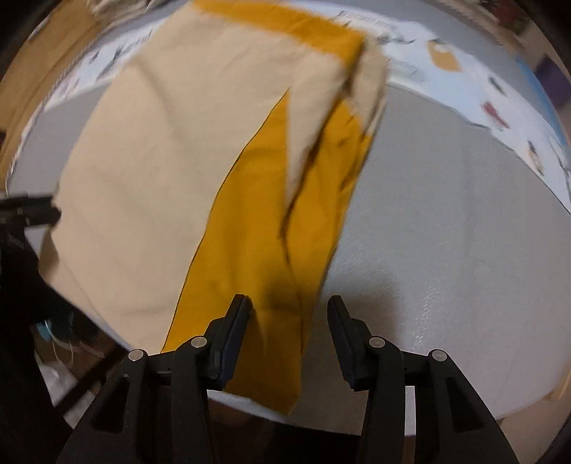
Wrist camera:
the point at (369, 257) observed depth: 165 millimetres.
closest between the point at (257, 306) and the point at (307, 427): The point at (257, 306).
camera-nearest of the point at (272, 233) and the point at (431, 332): The point at (272, 233).
camera depth of the point at (268, 113): 117 millimetres.
the point at (250, 270) depth estimate: 110 millimetres.
